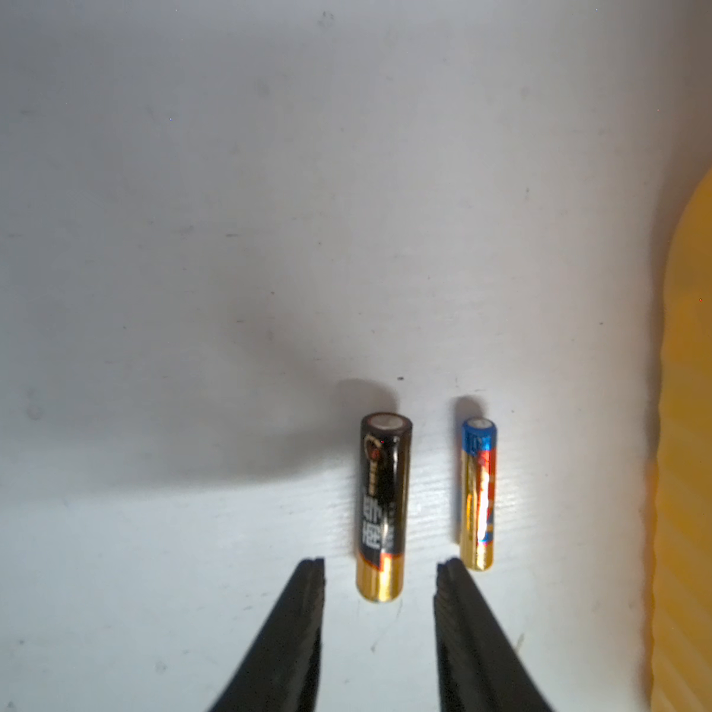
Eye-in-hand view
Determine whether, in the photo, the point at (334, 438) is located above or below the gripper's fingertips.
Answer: Above
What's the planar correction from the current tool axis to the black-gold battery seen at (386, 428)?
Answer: Right: 0.1 cm, up: 2.4 cm
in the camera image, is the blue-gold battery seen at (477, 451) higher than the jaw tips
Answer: Yep
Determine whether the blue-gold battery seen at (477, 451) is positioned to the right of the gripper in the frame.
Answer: Yep
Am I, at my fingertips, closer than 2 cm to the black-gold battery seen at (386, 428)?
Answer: Nope
